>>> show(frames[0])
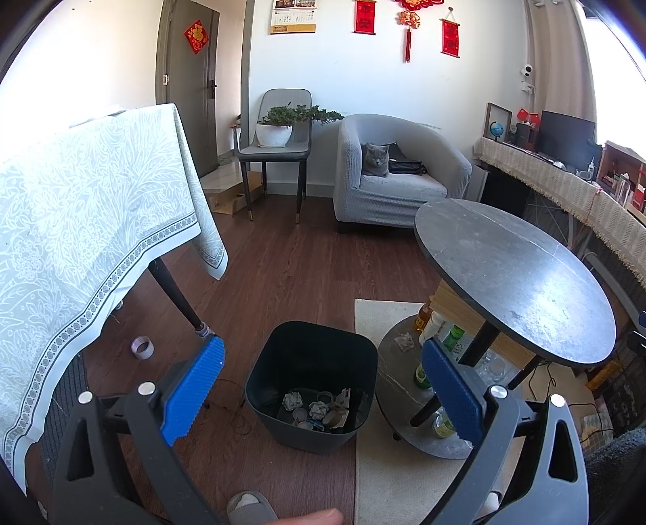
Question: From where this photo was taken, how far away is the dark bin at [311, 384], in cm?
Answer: approximately 65 cm

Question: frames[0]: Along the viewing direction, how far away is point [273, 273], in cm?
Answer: approximately 109 cm

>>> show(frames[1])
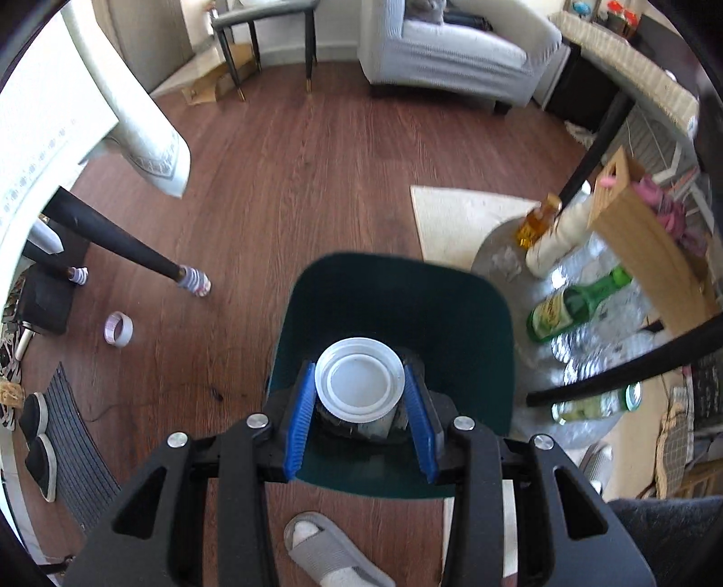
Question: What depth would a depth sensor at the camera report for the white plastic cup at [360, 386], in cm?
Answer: approximately 12 cm

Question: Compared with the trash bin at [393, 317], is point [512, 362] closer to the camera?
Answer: yes

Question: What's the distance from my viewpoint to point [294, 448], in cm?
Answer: approximately 7 cm

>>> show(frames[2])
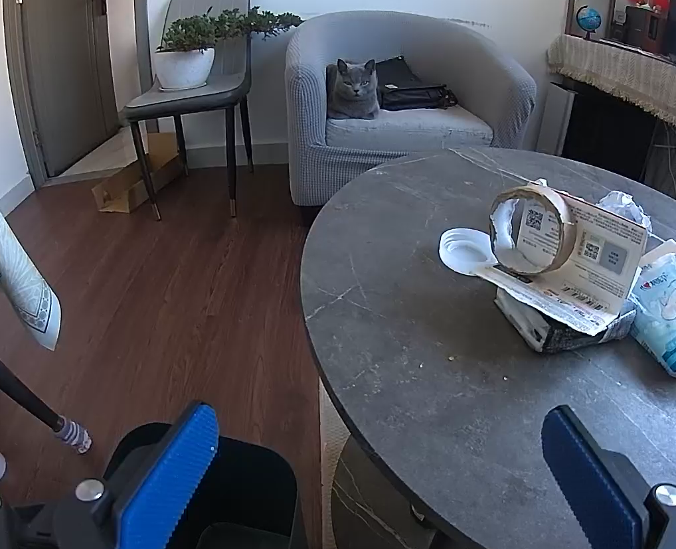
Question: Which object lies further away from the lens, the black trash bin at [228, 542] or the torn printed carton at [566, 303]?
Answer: the black trash bin

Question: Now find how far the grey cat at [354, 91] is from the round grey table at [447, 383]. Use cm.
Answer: approximately 96 cm

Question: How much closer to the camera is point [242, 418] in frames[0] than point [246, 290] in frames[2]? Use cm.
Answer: 49 cm

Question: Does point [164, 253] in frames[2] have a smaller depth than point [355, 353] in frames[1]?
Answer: no

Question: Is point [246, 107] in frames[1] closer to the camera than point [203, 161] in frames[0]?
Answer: yes

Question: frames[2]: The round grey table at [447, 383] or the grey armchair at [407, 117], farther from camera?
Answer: the grey armchair

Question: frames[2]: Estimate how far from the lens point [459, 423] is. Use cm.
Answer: approximately 16 cm

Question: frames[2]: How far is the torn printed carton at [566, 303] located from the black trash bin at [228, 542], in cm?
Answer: approximately 62 cm

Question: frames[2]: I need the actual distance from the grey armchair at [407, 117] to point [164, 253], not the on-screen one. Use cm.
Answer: approximately 84 cm

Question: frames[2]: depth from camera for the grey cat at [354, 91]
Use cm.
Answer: approximately 98 cm

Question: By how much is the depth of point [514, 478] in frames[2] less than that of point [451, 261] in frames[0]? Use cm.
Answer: 17 cm

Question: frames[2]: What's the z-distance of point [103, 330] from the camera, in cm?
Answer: approximately 94 cm

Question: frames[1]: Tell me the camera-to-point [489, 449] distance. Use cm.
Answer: approximately 6 cm

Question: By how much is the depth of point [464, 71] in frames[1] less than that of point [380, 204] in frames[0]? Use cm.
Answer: 53 cm

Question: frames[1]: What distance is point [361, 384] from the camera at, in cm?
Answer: approximately 12 cm

